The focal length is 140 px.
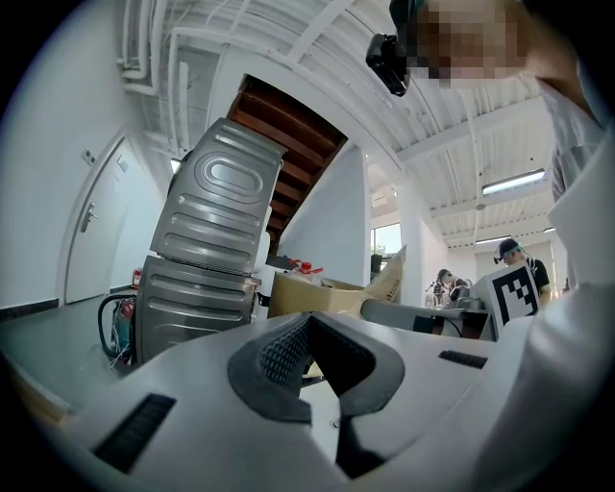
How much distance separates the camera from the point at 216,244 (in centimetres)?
58.3

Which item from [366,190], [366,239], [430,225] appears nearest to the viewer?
[366,239]

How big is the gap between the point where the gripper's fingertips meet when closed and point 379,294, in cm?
9.3

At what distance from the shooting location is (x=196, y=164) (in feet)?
1.783

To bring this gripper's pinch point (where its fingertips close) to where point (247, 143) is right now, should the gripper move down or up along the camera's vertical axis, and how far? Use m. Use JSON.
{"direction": "up", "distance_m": 0.629}

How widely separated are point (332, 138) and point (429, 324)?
1.936 meters

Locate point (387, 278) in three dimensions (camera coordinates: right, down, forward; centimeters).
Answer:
(9.5, 4.3, 16.0)

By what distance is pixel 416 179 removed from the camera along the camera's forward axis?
2048 millimetres

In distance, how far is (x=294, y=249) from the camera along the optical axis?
2.136 meters

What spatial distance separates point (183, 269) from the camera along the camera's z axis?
0.485 meters

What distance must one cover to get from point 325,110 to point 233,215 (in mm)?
1322

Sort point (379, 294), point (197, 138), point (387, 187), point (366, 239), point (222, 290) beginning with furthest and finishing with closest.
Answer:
point (387, 187) → point (197, 138) → point (366, 239) → point (222, 290) → point (379, 294)

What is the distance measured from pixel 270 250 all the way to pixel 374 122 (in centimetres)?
247.8

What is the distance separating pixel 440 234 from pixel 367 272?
13.845 ft

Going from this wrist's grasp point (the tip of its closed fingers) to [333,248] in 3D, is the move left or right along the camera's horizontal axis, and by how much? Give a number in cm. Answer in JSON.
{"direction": "right", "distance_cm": 24.4}

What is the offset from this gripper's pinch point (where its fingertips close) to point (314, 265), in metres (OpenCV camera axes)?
(0.057, 0.212, 1.524)

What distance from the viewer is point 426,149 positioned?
1.286m

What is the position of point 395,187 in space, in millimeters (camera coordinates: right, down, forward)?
(1282, -812, 1897)

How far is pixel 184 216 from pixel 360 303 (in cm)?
71.6

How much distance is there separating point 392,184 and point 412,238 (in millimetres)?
912

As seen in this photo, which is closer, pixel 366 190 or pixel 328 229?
pixel 366 190

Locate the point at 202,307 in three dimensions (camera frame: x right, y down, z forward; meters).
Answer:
(-0.453, 0.279, 0.503)

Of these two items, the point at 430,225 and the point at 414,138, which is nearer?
the point at 414,138

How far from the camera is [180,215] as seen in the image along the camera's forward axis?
496 millimetres

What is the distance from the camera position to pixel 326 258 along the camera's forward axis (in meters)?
1.507

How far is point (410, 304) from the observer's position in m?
1.426

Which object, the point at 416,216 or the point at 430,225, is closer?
the point at 416,216
